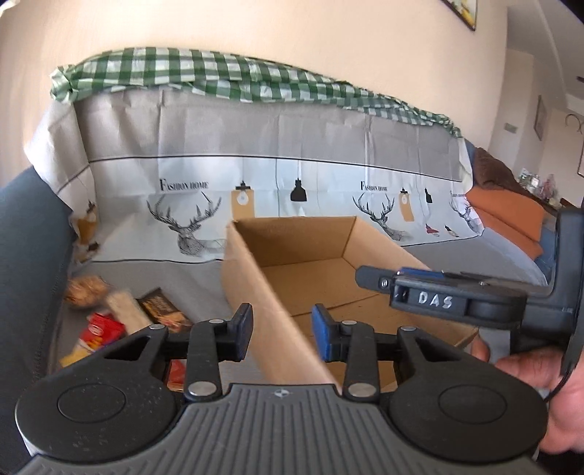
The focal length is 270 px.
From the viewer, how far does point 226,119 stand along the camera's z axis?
62.8 cm

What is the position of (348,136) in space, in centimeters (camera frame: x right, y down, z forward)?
(21.0, -34.6, 81.1)

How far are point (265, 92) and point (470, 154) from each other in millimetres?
1258

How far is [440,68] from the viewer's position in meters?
1.022

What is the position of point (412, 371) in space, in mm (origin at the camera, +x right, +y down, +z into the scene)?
(38, 37, 66)

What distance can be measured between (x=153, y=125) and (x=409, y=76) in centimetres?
107.6

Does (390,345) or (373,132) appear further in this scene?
(373,132)

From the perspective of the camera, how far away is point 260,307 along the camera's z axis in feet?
1.056

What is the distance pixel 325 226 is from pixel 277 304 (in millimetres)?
283

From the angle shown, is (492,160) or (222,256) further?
(492,160)

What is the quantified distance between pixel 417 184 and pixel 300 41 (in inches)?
27.72

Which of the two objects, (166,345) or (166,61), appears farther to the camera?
(166,61)

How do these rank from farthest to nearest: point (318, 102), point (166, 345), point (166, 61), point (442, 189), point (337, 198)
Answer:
point (442, 189) → point (337, 198) → point (318, 102) → point (166, 61) → point (166, 345)

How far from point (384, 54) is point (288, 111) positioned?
60.0cm

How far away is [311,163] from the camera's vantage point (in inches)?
30.53

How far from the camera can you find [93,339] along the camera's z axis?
289 mm

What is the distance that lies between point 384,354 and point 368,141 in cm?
89.2

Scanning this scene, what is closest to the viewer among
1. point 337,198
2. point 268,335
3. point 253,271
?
point 268,335

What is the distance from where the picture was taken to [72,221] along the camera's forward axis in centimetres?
43.4

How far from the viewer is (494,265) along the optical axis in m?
0.793

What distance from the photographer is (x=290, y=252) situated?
0.530 m

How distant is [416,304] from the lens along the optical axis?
166 mm

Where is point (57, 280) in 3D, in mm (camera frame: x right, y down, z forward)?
(-387, 62, 342)
